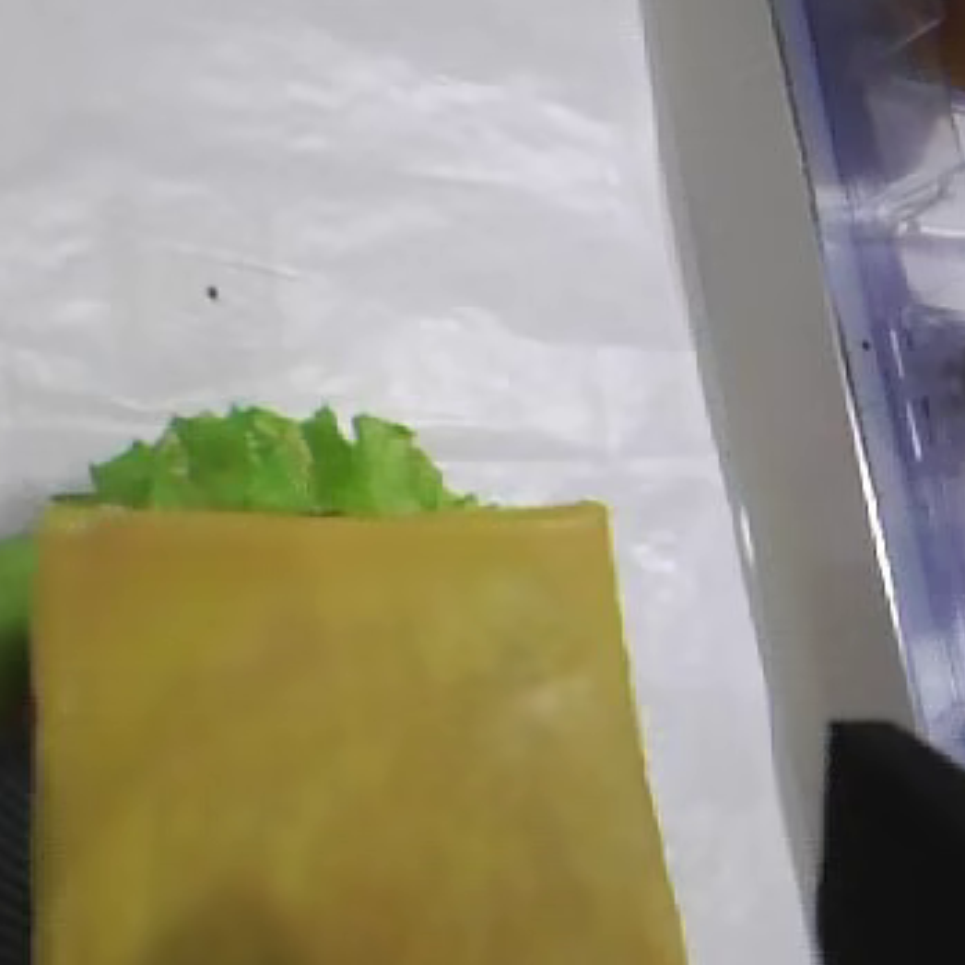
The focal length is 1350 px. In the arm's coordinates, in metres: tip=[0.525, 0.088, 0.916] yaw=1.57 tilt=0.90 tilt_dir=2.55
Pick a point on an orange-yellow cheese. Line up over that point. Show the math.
Orange-yellow cheese: at (338, 847)
Going straight down, the gripper lands at: (247, 851)
Offset right in the picture: about 0.011 m
Offset up in the picture: about 0.001 m
Picture right, in the arm's axes = (cos(yaw), sin(yaw)) = (cos(1.57), sin(1.57)) = (0.001, 1.000)
Picture up, in the arm's axes = (-sin(yaw), cos(yaw)) = (-1.000, 0.001)
Move = offset right * picture right + offset up * picture up = 0.011 * (0.001, 1.000) + 0.001 * (-1.000, 0.001) = (-0.001, 0.011) m
New position = tip + move = (0.525, 0.088) + (-0.001, 0.011) = (0.524, 0.099) m
Length of the move = sqrt((-0.001)^2 + 0.011^2) = 0.011 m
Already lined up (within 0.02 m)? 0.011 < 0.02, so yes
